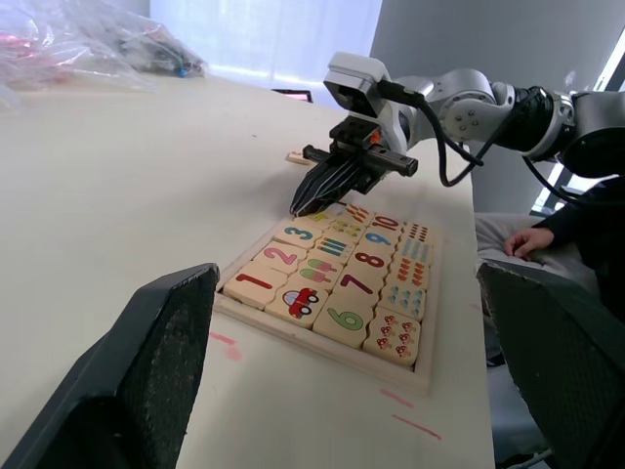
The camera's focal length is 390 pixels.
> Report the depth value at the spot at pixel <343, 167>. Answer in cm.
32.9cm.
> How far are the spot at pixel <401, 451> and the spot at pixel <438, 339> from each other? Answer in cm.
8.1cm.
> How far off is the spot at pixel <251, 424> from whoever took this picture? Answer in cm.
15.0cm.
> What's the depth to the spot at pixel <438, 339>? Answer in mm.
222mm.
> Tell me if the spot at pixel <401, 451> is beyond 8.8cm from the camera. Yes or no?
Yes.
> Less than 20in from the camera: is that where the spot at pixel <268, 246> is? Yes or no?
Yes.
